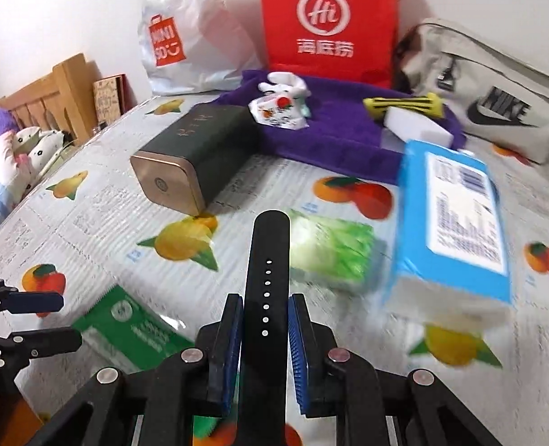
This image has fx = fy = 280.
- Which is the closer of the two, the surface at <457, 299> or the surface at <308, 333>?
(a) the surface at <457, 299> (b) the surface at <308, 333>
- (b) the surface at <308, 333>
- Which is the far one, the surface at <124, 71> or the surface at <334, 191>?
(a) the surface at <124, 71> (b) the surface at <334, 191>
- (a) the surface at <124, 71>
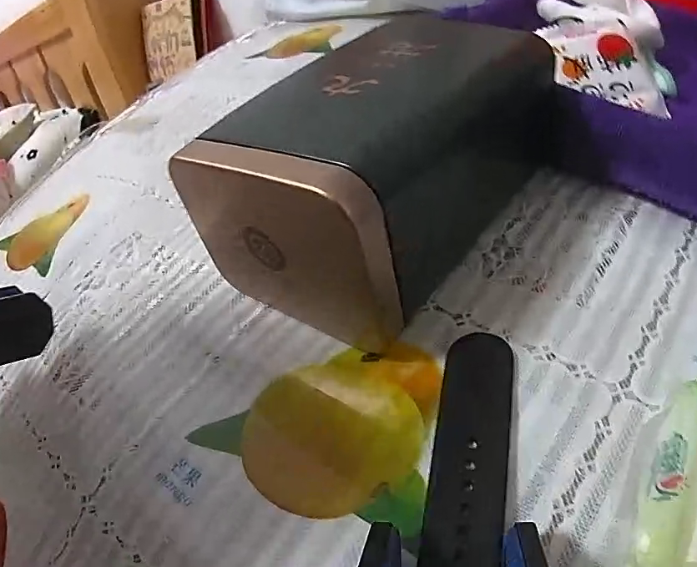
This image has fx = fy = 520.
- Which is the closer of the two, the surface at <543, 441> or the surface at <299, 418>?
(a) the surface at <299, 418> (b) the surface at <543, 441>
- (b) the surface at <543, 441>
- Which is the far one, the surface at <584, 487> or the surface at <527, 549>?
(a) the surface at <584, 487> (b) the surface at <527, 549>
- (a) the surface at <584, 487>
